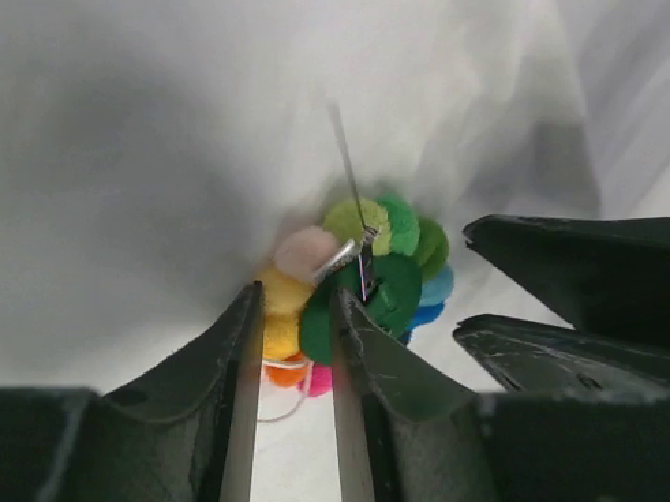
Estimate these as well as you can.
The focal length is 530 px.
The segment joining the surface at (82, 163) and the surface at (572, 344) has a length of 13 cm.
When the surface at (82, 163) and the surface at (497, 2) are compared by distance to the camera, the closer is the surface at (82, 163).
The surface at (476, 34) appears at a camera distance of 15 cm.
